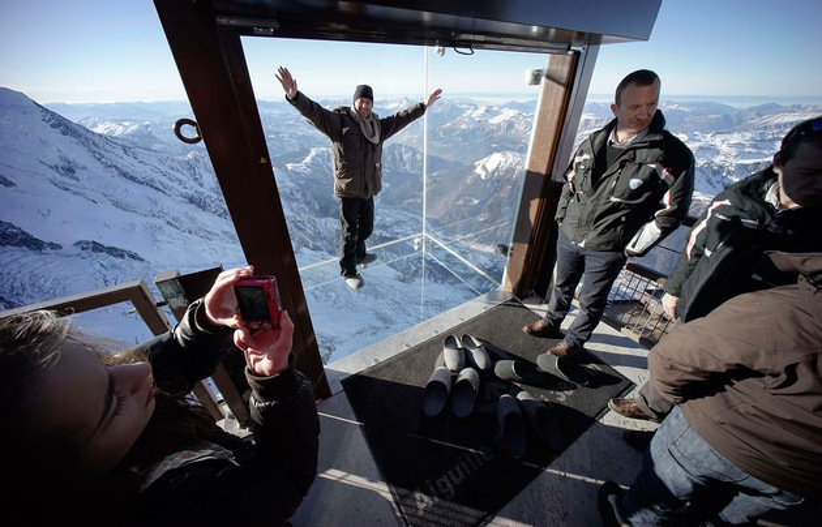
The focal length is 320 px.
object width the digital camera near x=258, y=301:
103 millimetres.
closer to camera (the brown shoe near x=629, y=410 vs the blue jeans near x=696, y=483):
The blue jeans.
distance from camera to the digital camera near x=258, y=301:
614 millimetres.
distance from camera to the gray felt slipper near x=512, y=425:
1184 millimetres.
